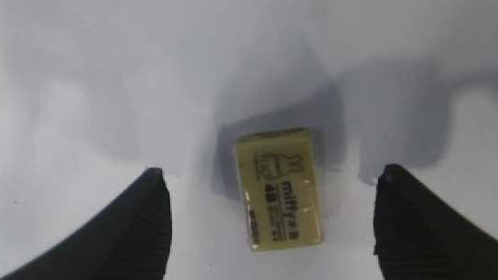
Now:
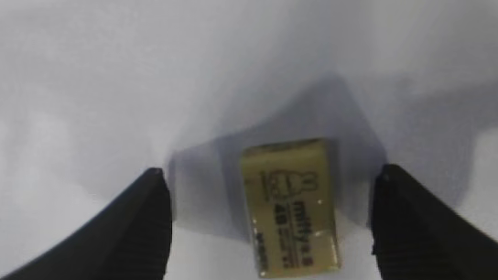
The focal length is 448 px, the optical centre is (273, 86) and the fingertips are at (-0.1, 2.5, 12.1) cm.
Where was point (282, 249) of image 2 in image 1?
[271, 224]
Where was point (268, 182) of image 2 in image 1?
[259, 164]
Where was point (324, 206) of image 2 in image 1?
[309, 185]
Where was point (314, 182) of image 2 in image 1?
[300, 164]
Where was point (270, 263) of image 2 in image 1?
[261, 236]
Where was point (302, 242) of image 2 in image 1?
[289, 217]
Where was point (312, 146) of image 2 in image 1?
[299, 134]
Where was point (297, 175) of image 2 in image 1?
[285, 158]
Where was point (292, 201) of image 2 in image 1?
[280, 181]
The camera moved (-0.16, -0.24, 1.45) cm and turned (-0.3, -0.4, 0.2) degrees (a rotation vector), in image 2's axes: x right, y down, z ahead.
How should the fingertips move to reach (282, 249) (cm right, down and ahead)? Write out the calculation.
Match in image 1: (271, 224)
Lens distortion: small
With the camera's turn undone = (271, 224) rotated by (0.3, 0.4, -0.2) degrees = (275, 221)
Disparity in y = 221 - 249 = -28 px
Pixels from centre = 221 - 86 = 135 px
Depth = (focal length * move down - pixels from centre * move ahead) / disparity = (448 * (-0.24) - 135 * 1.45) / (-28) = (-107.52 - 195.75) / (-28) = -303.27 / (-28) = 10.8 cm
Right of the camera = (x - centre x) * depth / focal length = (282 - 273) * 10.8 / 448 = 0.2 cm
Down from the camera = (y - centre y) * depth / focal length = (249 - 86) * 10.8 / 448 = 3.9 cm
From the fingertips = (right, down, depth) - fingertips = (0.2, 3.9, 10.8) - (-0.1, 2.5, 12.1) = (0.3, 1.4, -1.3) cm
Is that point where the fingertips would close? yes
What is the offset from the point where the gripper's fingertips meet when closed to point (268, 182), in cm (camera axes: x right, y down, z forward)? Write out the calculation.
Match in image 1: (259, 164)
Lens distortion: small
With the camera's turn undone = (259, 164) rotated by (0.3, 0.4, -0.2) degrees = (262, 162)
Disparity in y = 162 - 182 = -20 px
Pixels from centre = 162 - 86 = 76 px
Depth = (focal length * move down - pixels from centre * move ahead) / disparity = (448 * (-0.24) - 76 * 1.45) / (-20) = (-107.52 - 110.2) / (-20) = -217.72 / (-20) = 10.9 cm
Right of the camera = (x - centre x) * depth / focal length = (268 - 273) * 10.9 / 448 = -0.1 cm
Down from the camera = (y - centre y) * depth / focal length = (182 - 86) * 10.9 / 448 = 2.3 cm
From the fingertips = (right, down, depth) - fingertips = (-0.1, 2.3, 10.9) - (-0.1, 2.5, 12.1) = (0.0, -0.2, -1.2) cm
Is that point where the fingertips would close? yes
